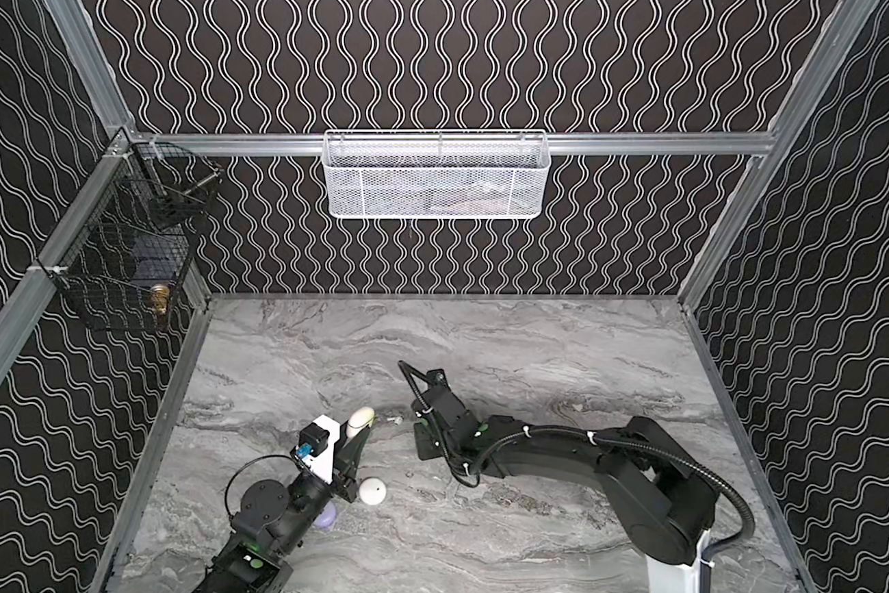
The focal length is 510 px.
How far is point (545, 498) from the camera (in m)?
0.928
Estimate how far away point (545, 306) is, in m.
1.218
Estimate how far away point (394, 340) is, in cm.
114.6
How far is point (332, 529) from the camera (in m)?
0.884
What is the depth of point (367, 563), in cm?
84.8
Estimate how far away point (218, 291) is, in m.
1.264
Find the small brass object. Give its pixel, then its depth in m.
(159, 291), 0.838 m
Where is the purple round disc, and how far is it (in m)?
(327, 518), 0.878 m
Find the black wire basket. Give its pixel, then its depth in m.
(134, 245), 0.924 m
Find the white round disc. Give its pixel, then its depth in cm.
(373, 491), 90.4 cm
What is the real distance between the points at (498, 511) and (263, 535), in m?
0.449
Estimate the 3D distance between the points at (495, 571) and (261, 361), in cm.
64.7
